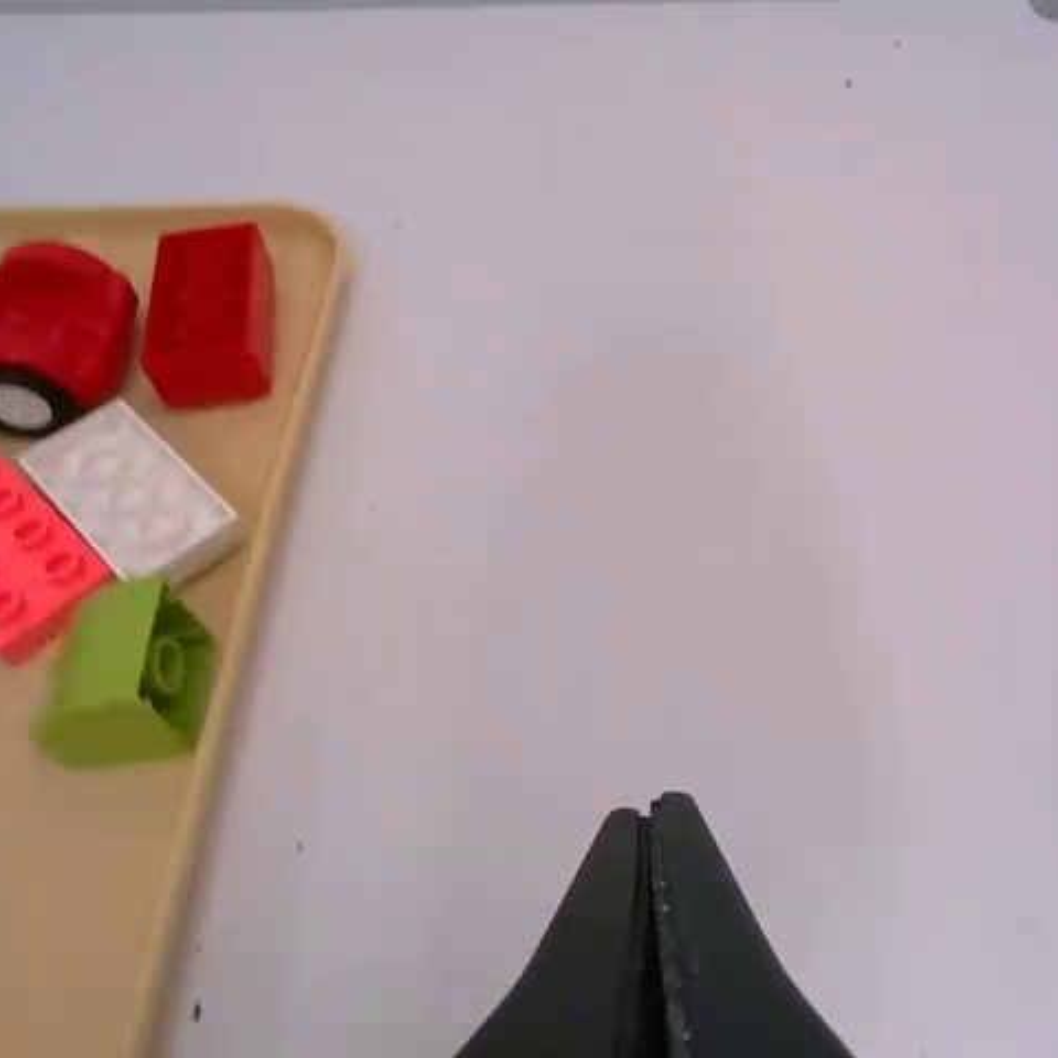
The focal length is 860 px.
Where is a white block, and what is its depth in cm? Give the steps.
Position in the image: (135, 490)
Edges: (86, 537), (180, 454)
Apparent span = √((180 - 86)² + (537 - 454)²) = 125 px
Physical span ≈ 3.2 cm
Distance = focal length · physical span / apparent span = 860 · 3.2 / 125 = 22.0 cm
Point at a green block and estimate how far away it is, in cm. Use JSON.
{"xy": [135, 675], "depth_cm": 18.4}
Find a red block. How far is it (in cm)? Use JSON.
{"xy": [212, 316], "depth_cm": 24.7}
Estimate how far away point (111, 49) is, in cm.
40.3
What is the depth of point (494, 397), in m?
0.27
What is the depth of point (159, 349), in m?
0.25
